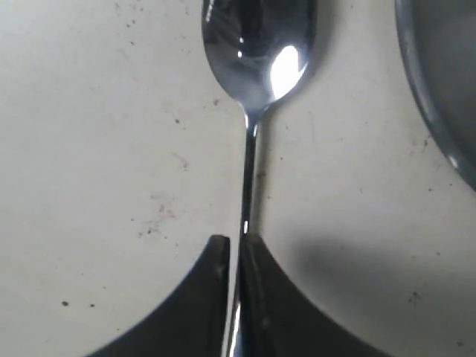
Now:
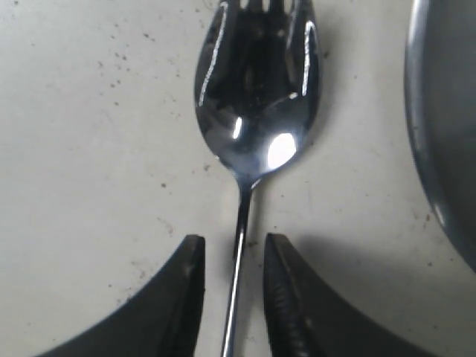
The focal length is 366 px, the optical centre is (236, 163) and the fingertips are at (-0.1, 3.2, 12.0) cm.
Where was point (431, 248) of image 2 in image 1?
[430, 174]
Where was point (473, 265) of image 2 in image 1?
[473, 186]
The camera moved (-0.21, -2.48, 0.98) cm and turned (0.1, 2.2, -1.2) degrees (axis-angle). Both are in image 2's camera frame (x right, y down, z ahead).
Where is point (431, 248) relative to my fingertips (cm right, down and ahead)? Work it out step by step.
In image 1: (430, 174)
Lens distortion: small
With the camera's turn undone = (430, 174) rotated by (-0.1, -2.2, 1.2) degrees = (412, 178)
Disparity in y = 178 - 248 = -70 px
Pixels from centre = 178 - 163 = 15 px
Depth = (focal length · move down - pixels from centre · move ahead) / disparity = (366 · (-2.48) - 15 · 0.98) / (-70) = (-907.68 - 14.7) / (-70) = -922.38 / (-70) = 13.2 cm
Right of the camera = (x - centre x) · depth / focal length = (431 - 236) · 13.2 / 366 = 7.0 cm
Down from the camera = (y - centre y) · depth / focal length = (248 - 163) · 13.2 / 366 = 3.1 cm
From the fingertips = (right, down, depth) - fingertips = (7.0, 3.1, 13.2) - (-0.1, 3.2, 12.0) = (7.1, -0.1, 1.2) cm
Is that point where the fingertips would close? no
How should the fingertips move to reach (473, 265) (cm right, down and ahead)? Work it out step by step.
In image 1: (473, 186)
Lens distortion: small
With the camera's turn undone = (473, 186) rotated by (-0.1, -2.2, 1.2) degrees = (453, 191)
Disparity in y = 191 - 265 = -74 px
Pixels from centre = 191 - 163 = 28 px
Depth = (focal length · move down - pixels from centre · move ahead) / disparity = (366 · (-2.48) - 28 · 0.98) / (-74) = (-907.68 - 27.44) / (-74) = -935.12 / (-74) = 12.6 cm
Right of the camera = (x - centre x) · depth / focal length = (473 - 236) · 12.6 / 366 = 8.2 cm
Down from the camera = (y - centre y) · depth / focal length = (265 - 163) · 12.6 / 366 = 3.5 cm
From the fingertips = (right, down, depth) - fingertips = (8.2, 3.5, 12.6) - (-0.1, 3.2, 12.0) = (8.3, 0.3, 0.6) cm
Is that point where the fingertips would close? no
